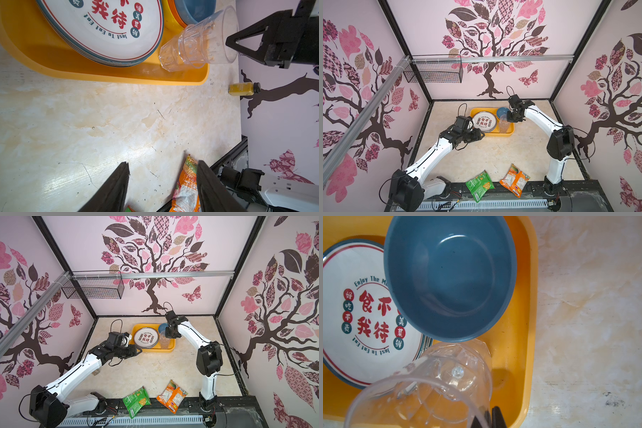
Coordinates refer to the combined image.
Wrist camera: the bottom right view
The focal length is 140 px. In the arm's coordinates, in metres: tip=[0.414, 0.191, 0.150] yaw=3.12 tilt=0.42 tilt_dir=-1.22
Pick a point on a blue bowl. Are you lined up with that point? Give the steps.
Blue bowl: at (449, 280)
Going straight down, the gripper lands at: (500, 362)
Gap right in the picture: about -0.052 m
Gap up in the picture: about 0.102 m
Picture right, in the arm's axes = (cos(yaw), sin(yaw)) = (cos(3.12), sin(3.12)) = (-1.000, 0.022)
Picture up, in the arm's axes = (-sin(yaw), cos(yaw)) = (-0.022, -1.000)
Move = gap right * picture right + gap up * picture up = -0.052 * (-1.000, 0.022) + 0.102 * (-0.022, -1.000) = (0.050, -0.103) m
New position = tip + move = (0.414, 0.191) + (0.050, -0.103) = (0.464, 0.088) m
Length of the move = sqrt(0.050^2 + (-0.103)^2) = 0.114 m
Lined up (within 0.02 m)? 0.114 >= 0.02, so no
